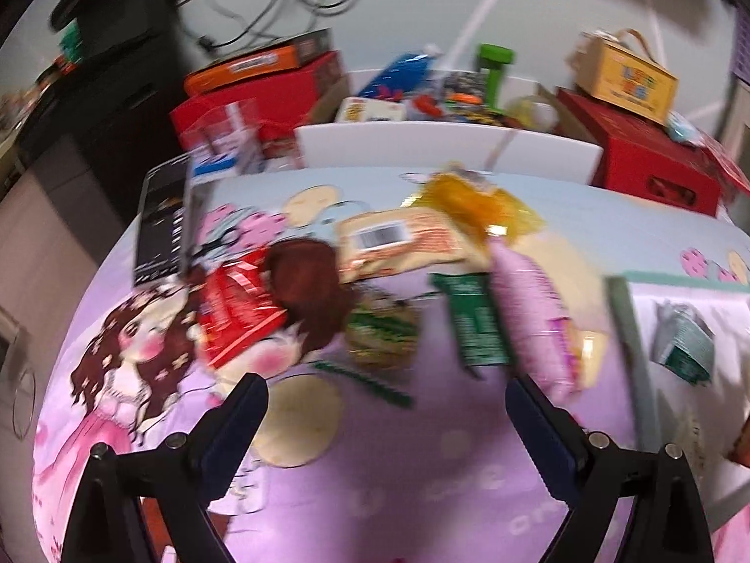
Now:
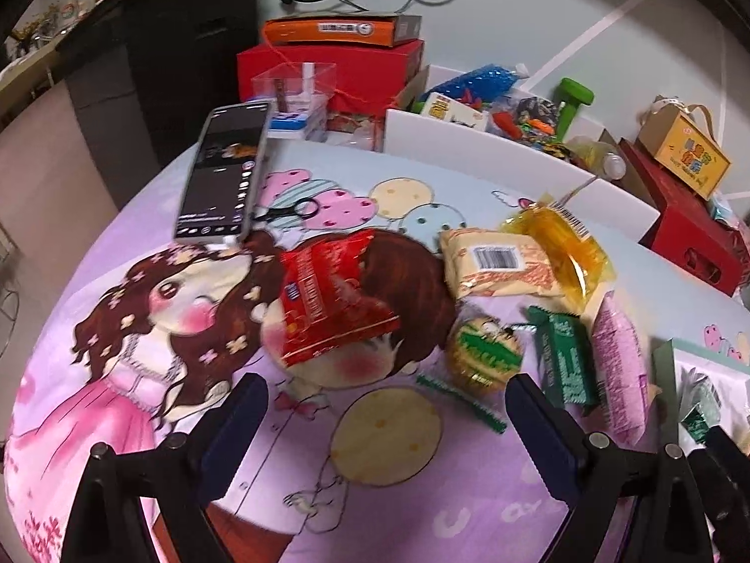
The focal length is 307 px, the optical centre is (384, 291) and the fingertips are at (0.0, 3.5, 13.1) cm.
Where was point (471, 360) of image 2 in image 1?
[363, 339]
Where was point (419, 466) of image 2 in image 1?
[324, 446]
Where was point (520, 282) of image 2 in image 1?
[418, 253]
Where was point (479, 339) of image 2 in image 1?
[368, 316]
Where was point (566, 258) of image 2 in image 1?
[473, 217]
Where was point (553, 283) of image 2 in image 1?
[456, 245]
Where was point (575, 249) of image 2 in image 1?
[479, 206]
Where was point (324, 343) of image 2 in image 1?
[235, 346]
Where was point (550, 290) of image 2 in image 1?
[455, 253]
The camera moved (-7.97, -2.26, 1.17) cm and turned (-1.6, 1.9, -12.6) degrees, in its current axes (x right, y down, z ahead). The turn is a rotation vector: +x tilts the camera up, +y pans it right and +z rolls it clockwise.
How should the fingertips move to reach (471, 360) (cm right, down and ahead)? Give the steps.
Match in image 1: (363, 339)
Lens distortion: small
With the camera's turn undone = (363, 339) rotated by (1.6, -1.9, 12.6) degrees = (344, 324)
Disparity in x = 344 - 471 = -127 px
Pixels from centre = 344 - 384 = -40 px
Depth = (focal length * move right - pixels from centre * move ahead) / disparity = (307 * (-7.97) - (-40) * 1.17) / (-127) = (-2446.79 - (-46.8)) / (-127) = -2399.99 / (-127) = 18.9 cm
Right of the camera ≈ 5.6 cm
Down from the camera ≈ 4.4 cm
Offset = (right, down, depth) - fingertips = (5.6, 4.4, 18.9) - (0.0, 3.5, 13.1) = (5.6, 0.9, 5.8) cm
Is that point where the fingertips would close? no
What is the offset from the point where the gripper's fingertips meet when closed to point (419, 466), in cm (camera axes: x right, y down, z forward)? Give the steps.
Match in image 1: (324, 446)
Lens distortion: too large to triangulate
Depth by eye ≈ 15.7 cm
Right of the camera ≈ 2.0 cm
Down from the camera ≈ 10.1 cm
Offset = (right, down, depth) - fingertips = (2.0, 10.1, 15.7) - (0.0, 3.5, 13.1) = (2.0, 6.6, 2.6) cm
Is that point where the fingertips would close? no
